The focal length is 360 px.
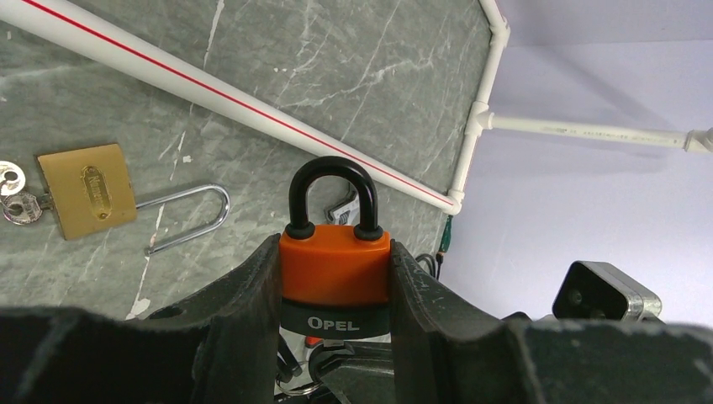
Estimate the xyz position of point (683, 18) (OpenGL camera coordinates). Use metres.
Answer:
(0.556, 0.313, -0.610)

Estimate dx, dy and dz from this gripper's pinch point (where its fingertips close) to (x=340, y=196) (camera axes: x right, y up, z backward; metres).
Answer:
(-0.014, 0.027, -0.320)

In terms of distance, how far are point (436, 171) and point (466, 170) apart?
8.8 centimetres

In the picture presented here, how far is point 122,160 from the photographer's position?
0.246 m

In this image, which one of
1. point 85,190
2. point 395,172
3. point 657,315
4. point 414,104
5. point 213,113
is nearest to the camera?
point 657,315

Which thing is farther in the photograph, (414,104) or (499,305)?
(499,305)

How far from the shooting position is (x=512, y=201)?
76.4 centimetres

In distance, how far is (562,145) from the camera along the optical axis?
73.0cm

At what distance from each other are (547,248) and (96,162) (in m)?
0.736

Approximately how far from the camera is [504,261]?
2.465ft

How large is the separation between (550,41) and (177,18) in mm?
764

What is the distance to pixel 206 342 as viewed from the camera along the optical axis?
2.60 inches

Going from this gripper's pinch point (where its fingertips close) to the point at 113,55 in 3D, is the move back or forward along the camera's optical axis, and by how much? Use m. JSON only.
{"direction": "forward", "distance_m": 0.073}

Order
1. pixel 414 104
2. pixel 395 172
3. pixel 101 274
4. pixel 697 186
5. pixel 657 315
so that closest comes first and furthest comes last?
pixel 657 315 < pixel 101 274 < pixel 395 172 < pixel 414 104 < pixel 697 186

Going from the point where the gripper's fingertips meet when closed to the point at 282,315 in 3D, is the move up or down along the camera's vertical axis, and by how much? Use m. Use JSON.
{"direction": "down", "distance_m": 0.024}

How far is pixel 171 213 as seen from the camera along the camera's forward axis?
297 millimetres

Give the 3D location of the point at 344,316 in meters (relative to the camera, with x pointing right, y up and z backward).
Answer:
(-0.004, -0.041, -0.133)

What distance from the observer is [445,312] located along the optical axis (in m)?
0.077

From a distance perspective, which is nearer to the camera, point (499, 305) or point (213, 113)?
point (213, 113)

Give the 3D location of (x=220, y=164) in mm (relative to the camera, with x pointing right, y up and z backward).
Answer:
(-120, 35, -324)

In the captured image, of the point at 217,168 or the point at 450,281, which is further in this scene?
the point at 450,281

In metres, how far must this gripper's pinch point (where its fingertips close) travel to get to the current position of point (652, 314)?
0.166

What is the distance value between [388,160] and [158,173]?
0.333 metres

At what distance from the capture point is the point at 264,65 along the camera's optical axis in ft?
1.105

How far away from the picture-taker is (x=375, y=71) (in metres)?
0.470

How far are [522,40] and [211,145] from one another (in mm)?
750

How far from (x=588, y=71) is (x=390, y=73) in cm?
48.9
